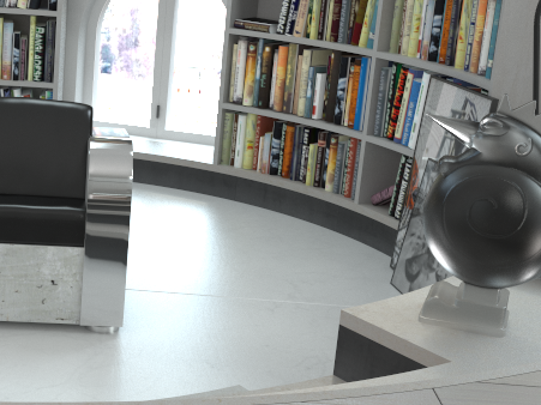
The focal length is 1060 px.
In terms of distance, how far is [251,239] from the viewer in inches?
197

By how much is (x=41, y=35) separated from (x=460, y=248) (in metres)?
3.72

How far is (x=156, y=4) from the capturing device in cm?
2881

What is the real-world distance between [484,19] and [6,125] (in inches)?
76.8

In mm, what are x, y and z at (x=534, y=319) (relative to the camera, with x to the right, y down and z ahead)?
(647, 289, 2744)

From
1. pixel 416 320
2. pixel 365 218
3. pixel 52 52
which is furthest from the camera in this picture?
pixel 52 52

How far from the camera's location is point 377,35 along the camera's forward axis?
495cm

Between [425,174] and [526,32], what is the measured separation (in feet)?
2.33

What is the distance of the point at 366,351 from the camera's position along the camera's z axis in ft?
8.55

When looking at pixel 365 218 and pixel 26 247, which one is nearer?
pixel 26 247

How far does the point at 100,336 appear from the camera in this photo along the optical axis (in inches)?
144

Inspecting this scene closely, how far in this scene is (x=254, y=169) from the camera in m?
5.64

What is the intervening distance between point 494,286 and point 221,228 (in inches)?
105

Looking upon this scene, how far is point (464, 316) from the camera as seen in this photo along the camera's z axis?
2599 millimetres

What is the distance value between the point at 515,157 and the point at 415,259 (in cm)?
193

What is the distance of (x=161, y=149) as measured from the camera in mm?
5930

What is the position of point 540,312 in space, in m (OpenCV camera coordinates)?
(0.68, 0.28, 2.80)

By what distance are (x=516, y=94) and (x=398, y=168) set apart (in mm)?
1159

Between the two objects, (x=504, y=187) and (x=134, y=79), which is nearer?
(x=504, y=187)

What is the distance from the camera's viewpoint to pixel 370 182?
5.15m

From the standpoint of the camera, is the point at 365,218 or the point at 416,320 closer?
the point at 416,320

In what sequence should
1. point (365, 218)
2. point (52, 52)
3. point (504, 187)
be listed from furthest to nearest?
point (52, 52) → point (365, 218) → point (504, 187)

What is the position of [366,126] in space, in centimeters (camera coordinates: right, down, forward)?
(44, -36, 505)
